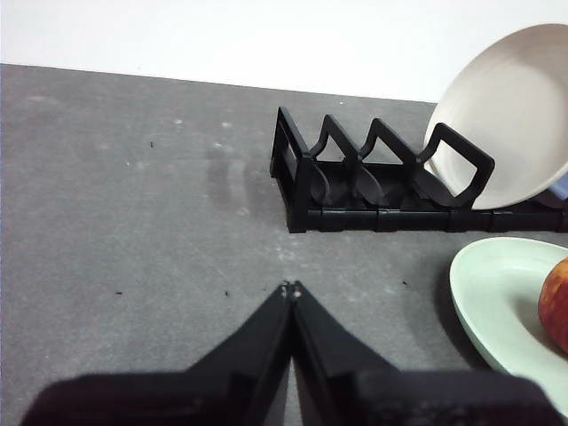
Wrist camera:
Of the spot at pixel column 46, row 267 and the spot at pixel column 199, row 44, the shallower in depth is the spot at pixel column 46, row 267.
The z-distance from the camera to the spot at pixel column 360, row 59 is seventy-four centimetres.
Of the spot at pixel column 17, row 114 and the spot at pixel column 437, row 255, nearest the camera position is the spot at pixel column 437, row 255.
